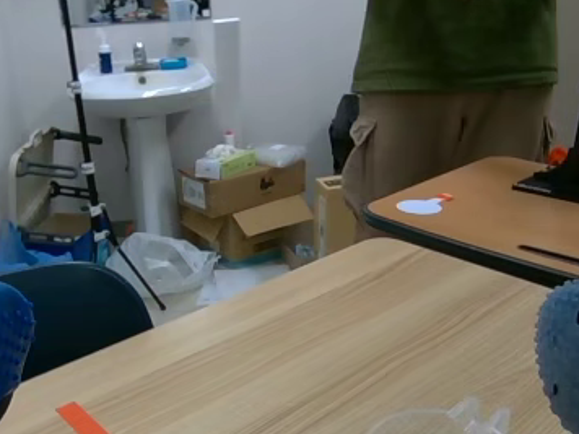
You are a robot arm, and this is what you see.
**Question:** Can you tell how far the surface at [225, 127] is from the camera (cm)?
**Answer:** 272.0 cm.

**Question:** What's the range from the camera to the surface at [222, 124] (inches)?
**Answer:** Depth: 106.6 in.

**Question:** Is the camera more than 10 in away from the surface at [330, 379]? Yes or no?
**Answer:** Yes

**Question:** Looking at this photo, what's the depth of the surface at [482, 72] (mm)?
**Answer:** Maybe 1361 mm.

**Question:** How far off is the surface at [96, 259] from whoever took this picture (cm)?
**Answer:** Somewhere near 221.3 cm.

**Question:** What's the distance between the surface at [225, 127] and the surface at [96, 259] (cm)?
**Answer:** approx 83.3 cm

